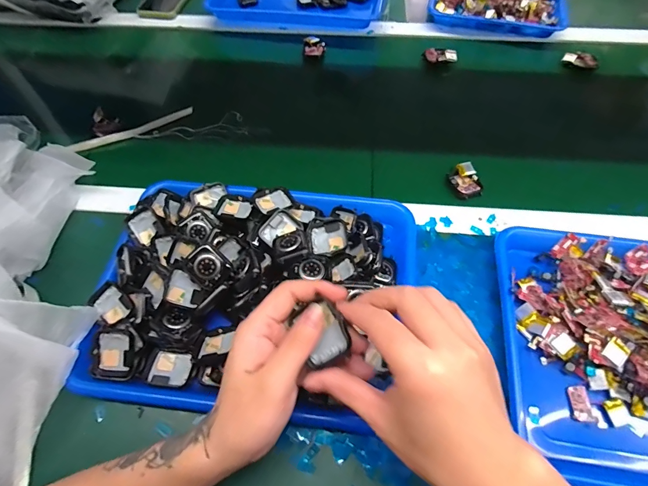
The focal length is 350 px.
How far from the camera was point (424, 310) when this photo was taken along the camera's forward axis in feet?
0.718

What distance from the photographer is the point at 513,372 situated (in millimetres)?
330

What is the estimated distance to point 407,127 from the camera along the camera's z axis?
0.673 m

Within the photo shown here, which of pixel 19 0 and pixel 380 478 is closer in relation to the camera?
pixel 380 478

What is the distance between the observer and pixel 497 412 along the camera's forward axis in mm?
207

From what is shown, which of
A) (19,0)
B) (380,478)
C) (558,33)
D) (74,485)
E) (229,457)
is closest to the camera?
(229,457)

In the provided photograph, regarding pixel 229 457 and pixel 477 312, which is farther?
pixel 477 312

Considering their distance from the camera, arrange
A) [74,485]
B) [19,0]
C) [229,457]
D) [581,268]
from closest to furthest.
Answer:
[229,457], [74,485], [581,268], [19,0]

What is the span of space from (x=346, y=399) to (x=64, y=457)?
0.276 metres

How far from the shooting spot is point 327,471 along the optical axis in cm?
31.7

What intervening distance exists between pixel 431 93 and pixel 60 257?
0.627 meters

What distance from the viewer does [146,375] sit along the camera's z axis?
1.098ft

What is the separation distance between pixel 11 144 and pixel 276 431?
1.442ft

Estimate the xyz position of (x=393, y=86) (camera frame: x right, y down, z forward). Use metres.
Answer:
(0.125, -0.281, 0.633)

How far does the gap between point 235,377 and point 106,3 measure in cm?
79.4

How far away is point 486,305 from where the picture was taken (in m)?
0.393

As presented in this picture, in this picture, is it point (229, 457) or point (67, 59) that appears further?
point (67, 59)

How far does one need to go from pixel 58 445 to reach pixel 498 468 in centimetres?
35.7

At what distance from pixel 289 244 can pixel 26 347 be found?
25.0 centimetres

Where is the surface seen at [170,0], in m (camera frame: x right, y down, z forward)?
(-0.354, -0.560, 0.815)

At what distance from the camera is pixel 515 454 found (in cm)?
20.3

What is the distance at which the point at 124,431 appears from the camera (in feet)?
1.091

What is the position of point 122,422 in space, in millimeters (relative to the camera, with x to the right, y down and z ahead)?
(-191, 170, 333)
